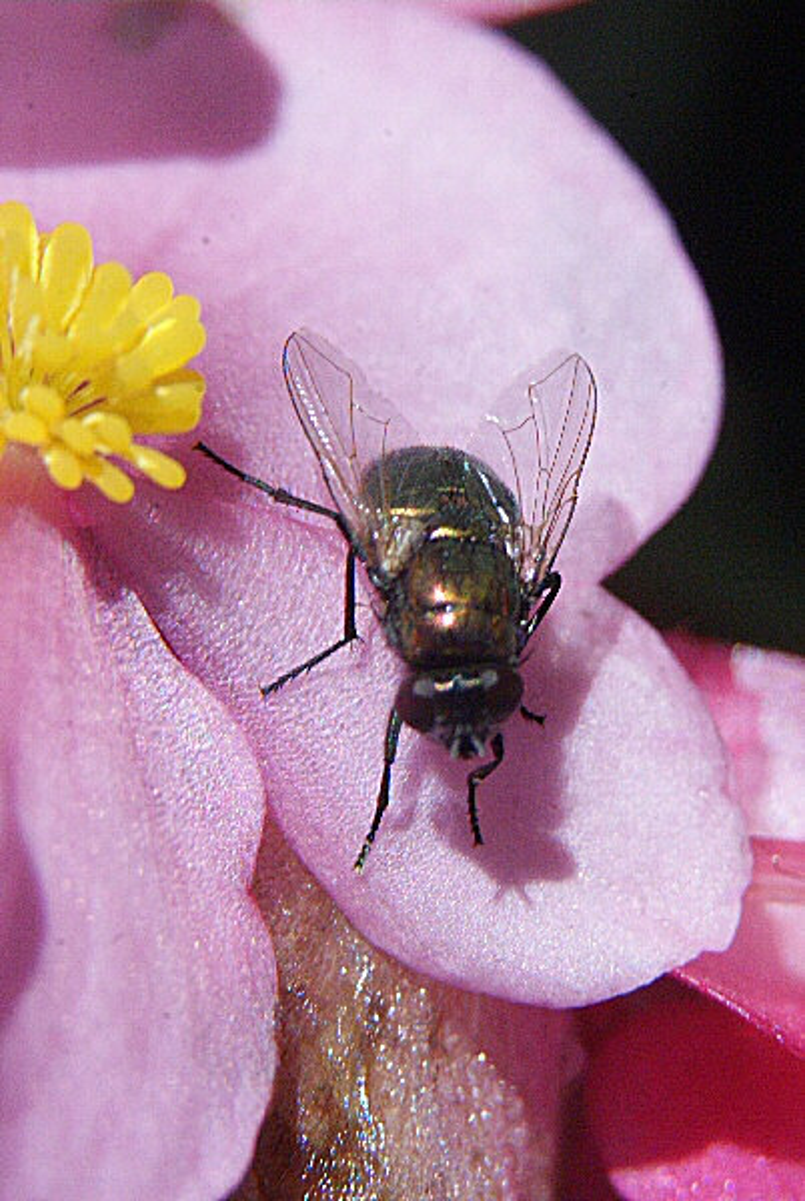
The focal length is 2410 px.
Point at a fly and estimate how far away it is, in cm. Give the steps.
Pixel: (443, 545)
Edge pixels: (323, 341), (479, 841)
Apparent span = sqrt((479 - 323)^2 + (841 - 341)^2) = 524 px
Physical span ≈ 1.3 cm
Depth = focal length * physical span / apparent span = 2410 * 1.3 / 524 = 6.0 cm
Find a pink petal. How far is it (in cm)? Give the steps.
Pixel: (547, 817)
Edge pixels: (127, 541), (727, 937)
Apparent span = sqrt((727 - 127)^2 + (937 - 541)^2) = 719 px
Physical span ≈ 1.8 cm
Depth = focal length * physical span / apparent span = 2410 * 1.8 / 719 = 6.0 cm
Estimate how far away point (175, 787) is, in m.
0.056
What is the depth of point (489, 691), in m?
0.057
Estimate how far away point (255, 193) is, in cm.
6.4
